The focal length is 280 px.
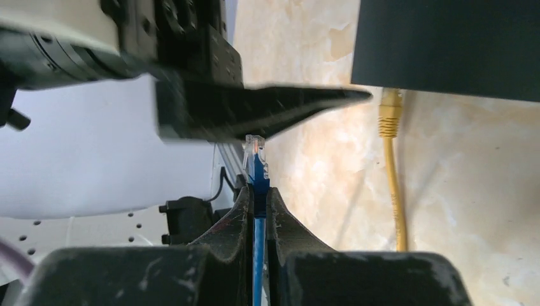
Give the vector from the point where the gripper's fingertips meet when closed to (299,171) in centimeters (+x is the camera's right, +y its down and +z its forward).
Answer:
(3.9, -0.1, 18.1)

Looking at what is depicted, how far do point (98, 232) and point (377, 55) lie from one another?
37.8 cm

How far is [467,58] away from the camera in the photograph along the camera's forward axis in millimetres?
125

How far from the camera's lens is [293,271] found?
0.112ft

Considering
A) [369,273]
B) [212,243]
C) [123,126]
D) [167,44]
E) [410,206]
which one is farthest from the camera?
[123,126]

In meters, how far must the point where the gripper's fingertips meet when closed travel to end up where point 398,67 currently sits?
0.107

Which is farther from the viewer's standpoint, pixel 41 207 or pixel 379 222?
pixel 41 207

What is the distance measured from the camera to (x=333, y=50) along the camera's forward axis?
0.835ft

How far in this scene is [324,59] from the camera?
0.879 ft

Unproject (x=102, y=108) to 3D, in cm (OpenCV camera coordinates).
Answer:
(-35.2, -9.8, 57.2)

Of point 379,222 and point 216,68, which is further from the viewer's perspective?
point 379,222

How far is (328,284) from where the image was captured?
0.032 m

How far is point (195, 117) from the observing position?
0.319ft

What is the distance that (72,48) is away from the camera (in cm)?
13.3

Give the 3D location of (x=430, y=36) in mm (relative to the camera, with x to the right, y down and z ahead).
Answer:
(83, -61, 140)

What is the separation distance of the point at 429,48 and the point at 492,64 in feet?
0.107

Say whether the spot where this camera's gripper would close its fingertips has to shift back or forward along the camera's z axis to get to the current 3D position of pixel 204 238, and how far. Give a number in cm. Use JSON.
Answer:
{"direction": "back", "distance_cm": 6.8}

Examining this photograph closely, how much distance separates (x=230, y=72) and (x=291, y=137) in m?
0.184

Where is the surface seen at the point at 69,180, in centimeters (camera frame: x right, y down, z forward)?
(-46.6, 5.8, 63.1)

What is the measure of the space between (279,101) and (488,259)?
140 mm

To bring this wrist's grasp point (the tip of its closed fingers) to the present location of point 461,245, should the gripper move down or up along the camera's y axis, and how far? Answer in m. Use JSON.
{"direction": "down", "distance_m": 0.032}

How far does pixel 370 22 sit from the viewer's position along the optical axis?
0.176 meters

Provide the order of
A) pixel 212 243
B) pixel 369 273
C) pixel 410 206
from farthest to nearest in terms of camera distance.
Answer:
1. pixel 410 206
2. pixel 212 243
3. pixel 369 273

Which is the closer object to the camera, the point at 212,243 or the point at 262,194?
the point at 212,243

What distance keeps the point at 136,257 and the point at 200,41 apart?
5.03 inches

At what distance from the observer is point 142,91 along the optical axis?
584 millimetres

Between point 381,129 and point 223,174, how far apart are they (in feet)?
1.626
